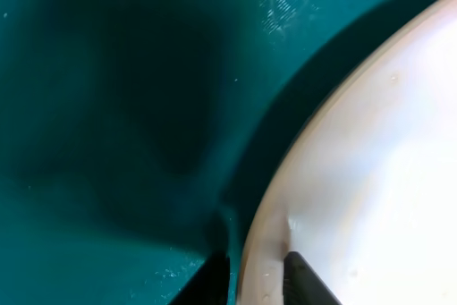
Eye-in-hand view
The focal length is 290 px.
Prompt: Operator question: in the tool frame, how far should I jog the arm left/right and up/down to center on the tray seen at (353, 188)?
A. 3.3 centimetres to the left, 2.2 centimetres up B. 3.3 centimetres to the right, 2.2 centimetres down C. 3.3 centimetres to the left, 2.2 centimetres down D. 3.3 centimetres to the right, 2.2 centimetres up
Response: D.

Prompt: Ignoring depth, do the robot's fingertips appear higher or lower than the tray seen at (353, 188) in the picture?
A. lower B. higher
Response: A.

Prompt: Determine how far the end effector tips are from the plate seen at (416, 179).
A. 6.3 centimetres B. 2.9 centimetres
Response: A.

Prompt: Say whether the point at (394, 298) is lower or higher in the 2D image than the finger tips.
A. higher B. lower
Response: B.

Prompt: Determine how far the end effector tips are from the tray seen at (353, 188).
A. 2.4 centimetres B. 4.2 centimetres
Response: B.

